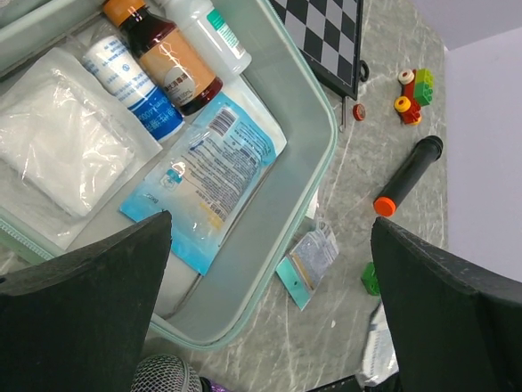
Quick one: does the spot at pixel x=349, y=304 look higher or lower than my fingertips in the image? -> The spot at pixel x=349, y=304 is lower in the image.
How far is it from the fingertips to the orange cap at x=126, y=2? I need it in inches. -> 8.3 inches away.
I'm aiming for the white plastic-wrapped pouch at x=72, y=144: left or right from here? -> Looks like left.
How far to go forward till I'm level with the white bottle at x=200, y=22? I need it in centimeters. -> Approx. 20.4 centimeters.
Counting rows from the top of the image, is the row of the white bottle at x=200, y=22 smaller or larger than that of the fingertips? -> The row number is smaller for the white bottle at x=200, y=22.
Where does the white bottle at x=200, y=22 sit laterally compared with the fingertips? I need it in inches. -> It comes to 2.6 inches to the left.
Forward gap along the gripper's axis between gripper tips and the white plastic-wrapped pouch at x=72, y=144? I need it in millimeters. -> The white plastic-wrapped pouch at x=72, y=144: 85 millimeters.
